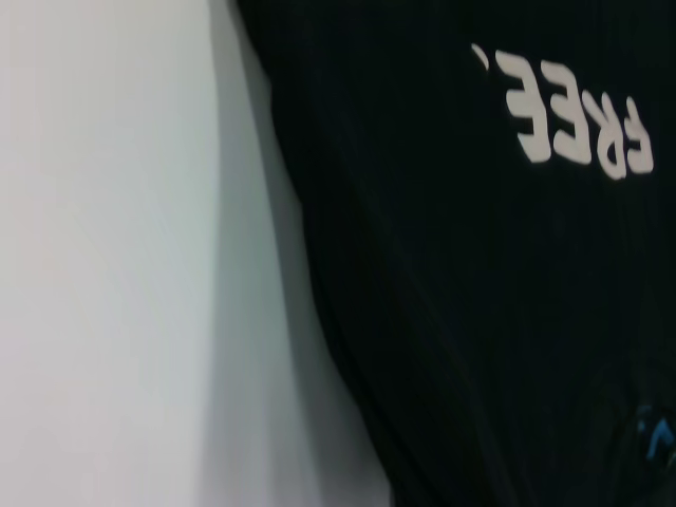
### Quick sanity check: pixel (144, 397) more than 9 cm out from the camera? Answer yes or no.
Yes.

